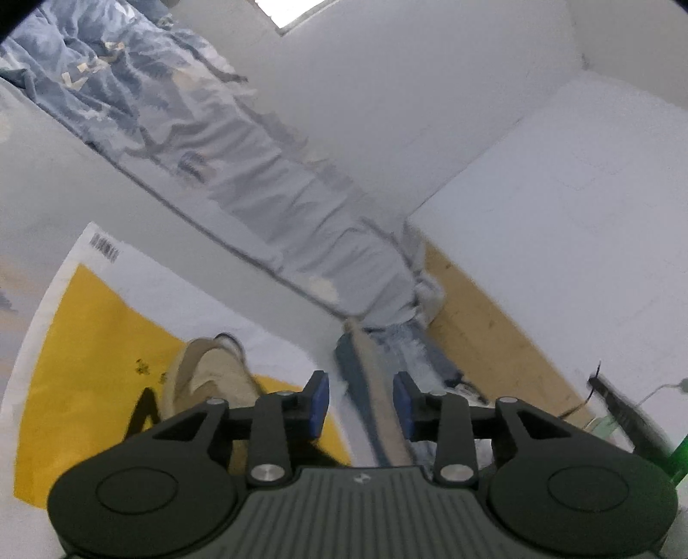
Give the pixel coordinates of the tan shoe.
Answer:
(207, 379)

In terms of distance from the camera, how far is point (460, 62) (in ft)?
4.080

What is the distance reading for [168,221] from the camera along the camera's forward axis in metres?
0.418

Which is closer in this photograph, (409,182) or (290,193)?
(290,193)

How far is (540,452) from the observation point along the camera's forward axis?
58mm

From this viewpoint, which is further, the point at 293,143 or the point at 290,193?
the point at 293,143

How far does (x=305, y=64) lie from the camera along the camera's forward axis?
1016mm

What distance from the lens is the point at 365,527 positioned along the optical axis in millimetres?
42

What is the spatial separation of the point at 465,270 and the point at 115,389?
4.546ft

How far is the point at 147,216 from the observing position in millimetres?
369

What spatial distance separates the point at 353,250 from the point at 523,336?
69.6 cm

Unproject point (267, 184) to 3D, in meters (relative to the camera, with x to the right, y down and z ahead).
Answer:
(-0.248, -0.306, 0.774)

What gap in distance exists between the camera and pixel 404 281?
43.36 inches

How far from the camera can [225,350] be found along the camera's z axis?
26.5cm

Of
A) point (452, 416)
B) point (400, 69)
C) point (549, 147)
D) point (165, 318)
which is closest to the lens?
point (452, 416)

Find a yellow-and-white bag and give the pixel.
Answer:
(86, 344)

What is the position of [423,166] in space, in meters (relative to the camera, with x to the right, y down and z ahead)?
(0.320, -0.710, 1.566)

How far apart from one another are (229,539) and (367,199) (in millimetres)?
1316

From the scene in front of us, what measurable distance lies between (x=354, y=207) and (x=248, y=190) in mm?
489
